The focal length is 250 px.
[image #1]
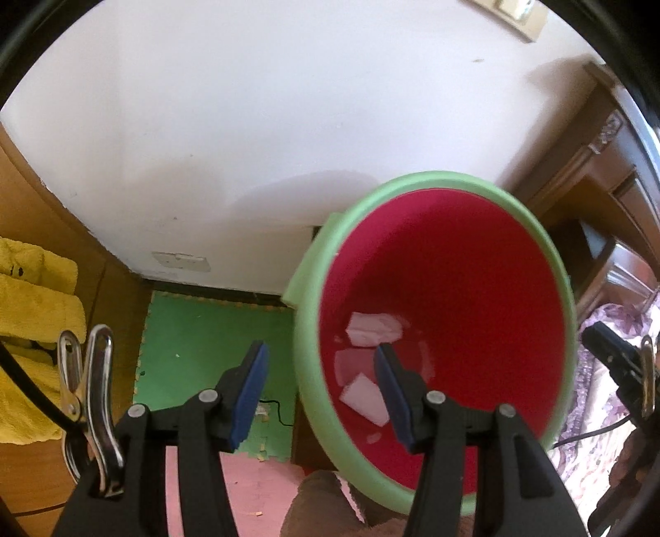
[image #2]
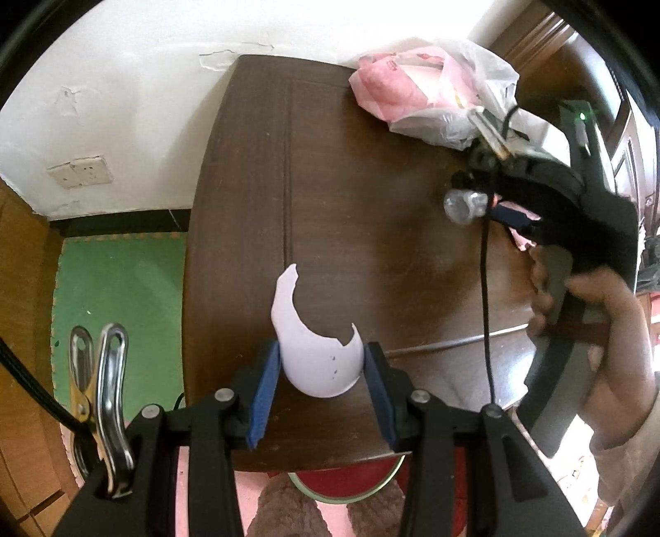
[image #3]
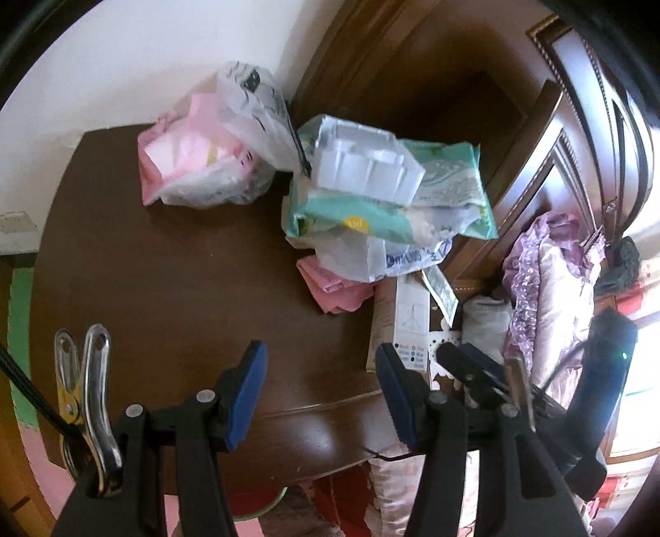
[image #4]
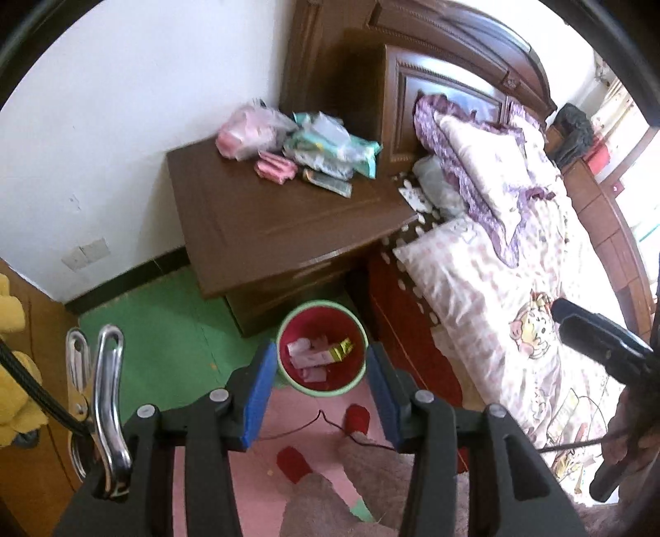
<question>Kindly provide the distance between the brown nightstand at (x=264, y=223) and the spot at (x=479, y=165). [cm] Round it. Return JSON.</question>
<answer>{"value_cm": 58}</answer>
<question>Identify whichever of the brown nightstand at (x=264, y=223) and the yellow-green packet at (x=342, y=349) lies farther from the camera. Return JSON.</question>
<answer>{"value": "yellow-green packet"}</answer>
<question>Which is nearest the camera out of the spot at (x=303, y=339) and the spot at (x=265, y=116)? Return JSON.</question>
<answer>{"value": "spot at (x=265, y=116)"}</answer>
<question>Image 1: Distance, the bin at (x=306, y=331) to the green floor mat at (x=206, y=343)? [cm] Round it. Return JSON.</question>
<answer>{"value_cm": 87}</answer>
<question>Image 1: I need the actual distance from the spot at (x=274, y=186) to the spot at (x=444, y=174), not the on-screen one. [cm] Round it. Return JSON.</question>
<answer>{"value_cm": 27}</answer>
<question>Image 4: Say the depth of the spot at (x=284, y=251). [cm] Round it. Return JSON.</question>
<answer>{"value_cm": 42}</answer>
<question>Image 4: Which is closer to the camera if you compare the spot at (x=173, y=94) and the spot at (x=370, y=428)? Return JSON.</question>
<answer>{"value": "spot at (x=173, y=94)"}</answer>
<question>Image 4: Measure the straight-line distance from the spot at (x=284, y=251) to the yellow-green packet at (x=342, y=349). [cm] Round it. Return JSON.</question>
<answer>{"value_cm": 40}</answer>
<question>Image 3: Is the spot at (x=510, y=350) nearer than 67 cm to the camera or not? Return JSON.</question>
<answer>{"value": true}</answer>
